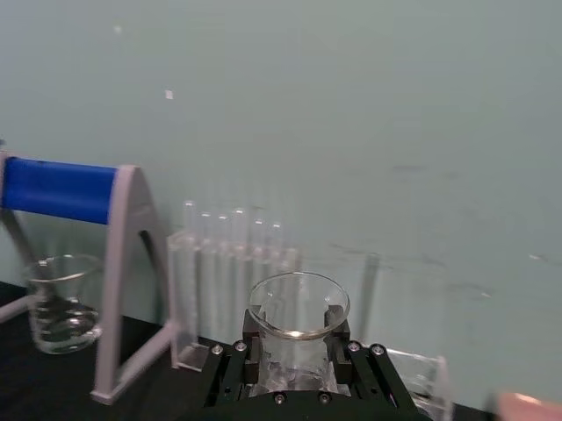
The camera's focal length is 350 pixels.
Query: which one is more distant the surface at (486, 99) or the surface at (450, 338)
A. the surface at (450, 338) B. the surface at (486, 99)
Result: A
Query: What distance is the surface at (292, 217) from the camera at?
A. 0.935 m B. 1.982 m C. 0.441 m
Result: C
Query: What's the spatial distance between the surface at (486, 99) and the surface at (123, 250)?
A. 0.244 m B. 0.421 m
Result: B
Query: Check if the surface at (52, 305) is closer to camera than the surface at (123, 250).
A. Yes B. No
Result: B
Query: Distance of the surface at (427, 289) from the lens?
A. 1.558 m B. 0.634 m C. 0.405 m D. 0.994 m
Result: C
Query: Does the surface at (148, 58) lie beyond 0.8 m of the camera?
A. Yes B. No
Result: B
